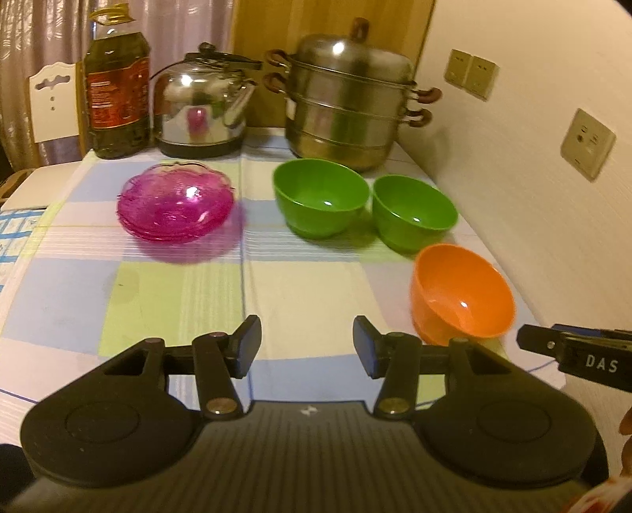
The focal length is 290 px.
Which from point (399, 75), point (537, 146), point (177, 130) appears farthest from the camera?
point (177, 130)

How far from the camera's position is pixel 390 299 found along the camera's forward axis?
0.393 m

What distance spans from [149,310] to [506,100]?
70.9 centimetres

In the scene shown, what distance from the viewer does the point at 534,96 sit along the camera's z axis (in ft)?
1.192

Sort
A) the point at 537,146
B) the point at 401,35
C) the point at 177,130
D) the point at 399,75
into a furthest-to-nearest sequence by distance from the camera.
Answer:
the point at 401,35, the point at 177,130, the point at 399,75, the point at 537,146

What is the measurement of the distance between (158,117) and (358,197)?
0.464 m

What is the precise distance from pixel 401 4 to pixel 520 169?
21.54 inches

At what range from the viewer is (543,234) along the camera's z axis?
39.2cm

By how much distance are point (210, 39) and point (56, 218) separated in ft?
4.258

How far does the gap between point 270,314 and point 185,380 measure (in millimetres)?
130

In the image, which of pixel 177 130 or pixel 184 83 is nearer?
pixel 184 83

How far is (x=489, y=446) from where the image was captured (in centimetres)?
4.0

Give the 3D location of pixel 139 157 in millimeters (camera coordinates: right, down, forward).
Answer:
(-384, -209, 568)

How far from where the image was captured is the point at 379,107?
52.0cm

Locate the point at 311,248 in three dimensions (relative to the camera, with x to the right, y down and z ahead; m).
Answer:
(0.005, -0.001, 0.444)

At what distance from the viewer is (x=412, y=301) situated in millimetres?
334

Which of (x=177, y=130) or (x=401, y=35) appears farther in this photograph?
(x=401, y=35)

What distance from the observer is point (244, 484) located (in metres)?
0.037

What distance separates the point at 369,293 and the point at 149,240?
30.9 centimetres

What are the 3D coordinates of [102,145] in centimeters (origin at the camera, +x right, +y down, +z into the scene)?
(-46.9, -23.6, 51.9)

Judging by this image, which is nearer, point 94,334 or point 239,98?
point 94,334

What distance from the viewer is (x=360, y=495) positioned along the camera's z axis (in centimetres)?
3.6

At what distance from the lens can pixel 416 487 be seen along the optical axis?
36 mm
